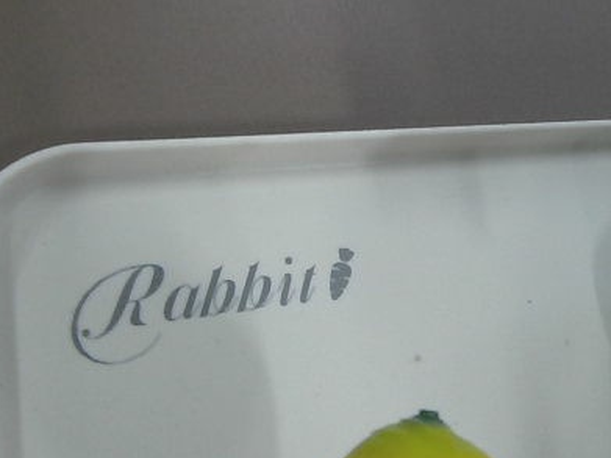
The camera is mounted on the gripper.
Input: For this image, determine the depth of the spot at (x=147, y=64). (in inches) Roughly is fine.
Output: 9 in
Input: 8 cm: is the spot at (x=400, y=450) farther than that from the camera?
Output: Yep
